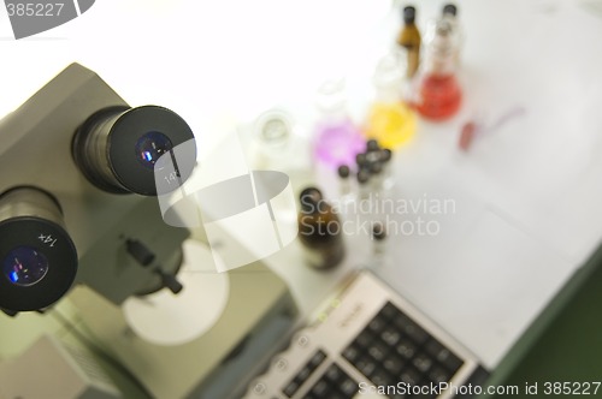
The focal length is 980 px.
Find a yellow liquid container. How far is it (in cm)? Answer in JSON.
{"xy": [390, 124], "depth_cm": 129.1}
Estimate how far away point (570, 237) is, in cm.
120.8
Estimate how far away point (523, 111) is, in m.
1.288
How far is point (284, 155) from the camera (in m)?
1.283
